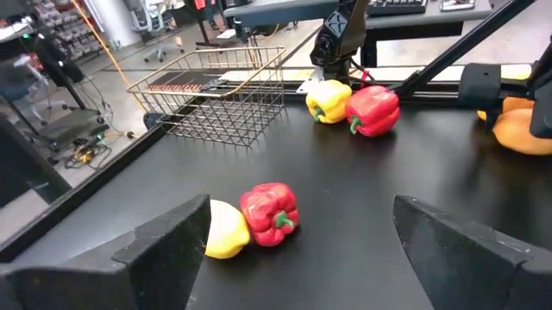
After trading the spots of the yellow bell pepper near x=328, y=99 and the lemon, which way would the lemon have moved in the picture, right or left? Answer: right
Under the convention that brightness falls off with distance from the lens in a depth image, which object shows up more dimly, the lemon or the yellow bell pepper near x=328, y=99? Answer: the yellow bell pepper
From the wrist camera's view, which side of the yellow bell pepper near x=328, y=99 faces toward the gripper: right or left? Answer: left
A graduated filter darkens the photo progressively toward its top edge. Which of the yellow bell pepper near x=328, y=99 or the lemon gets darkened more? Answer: the yellow bell pepper
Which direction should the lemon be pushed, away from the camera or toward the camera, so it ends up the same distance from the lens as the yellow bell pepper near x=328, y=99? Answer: away from the camera
